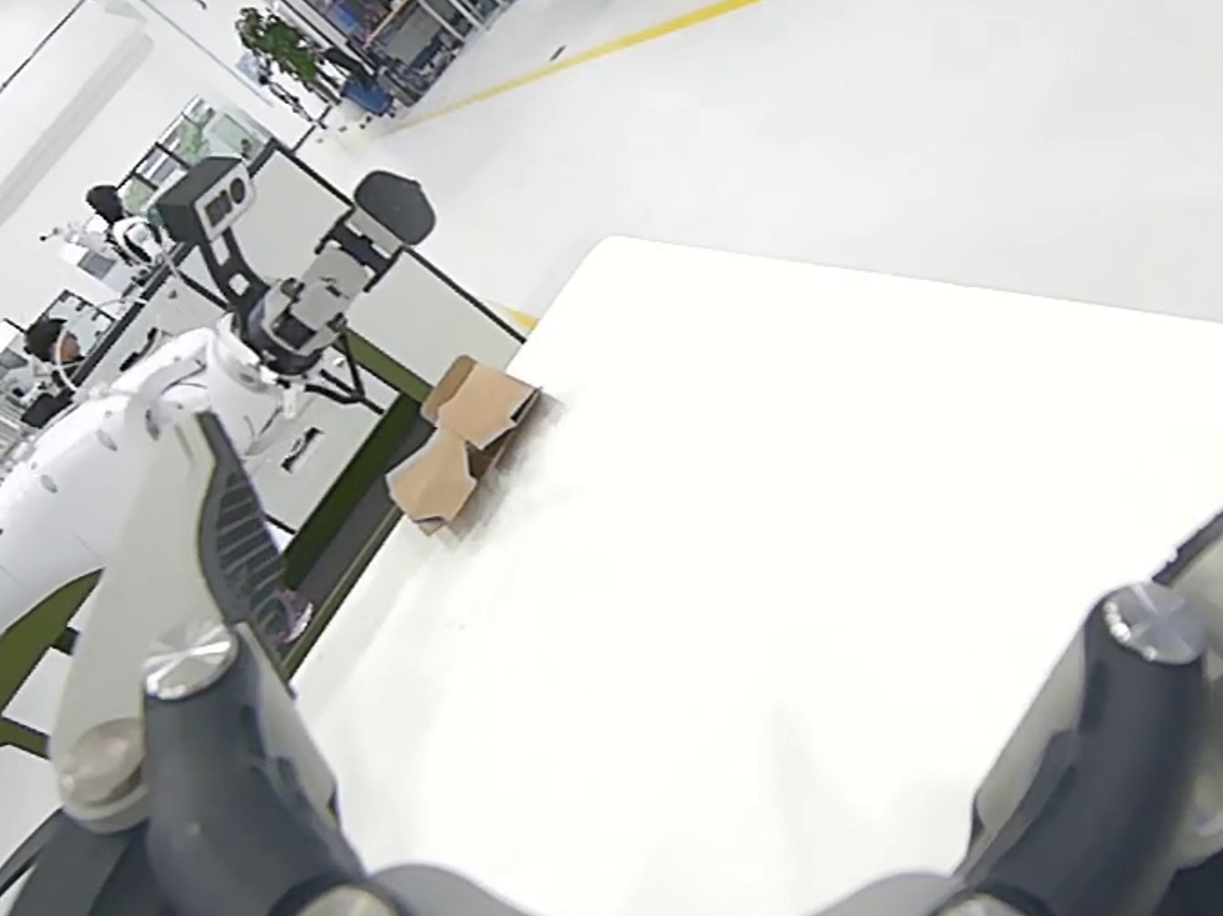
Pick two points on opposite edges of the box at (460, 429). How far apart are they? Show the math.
Real span ≈ 14.3 cm
Opposite edges: (403, 512), (500, 372)
Span in the image = √((500 - 403)² + (512 - 372)²) = 170 px
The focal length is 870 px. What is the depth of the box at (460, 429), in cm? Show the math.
Distance = focal length · real span / span in the image = 870 · 14.3 / 170 = 73.2 cm
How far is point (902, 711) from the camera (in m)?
0.351
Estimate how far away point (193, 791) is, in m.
0.066
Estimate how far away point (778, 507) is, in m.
0.475
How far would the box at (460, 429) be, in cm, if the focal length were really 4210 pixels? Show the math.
Distance = focal length · real span / span in the image = 4210 · 14.3 / 170 = 354.1 cm
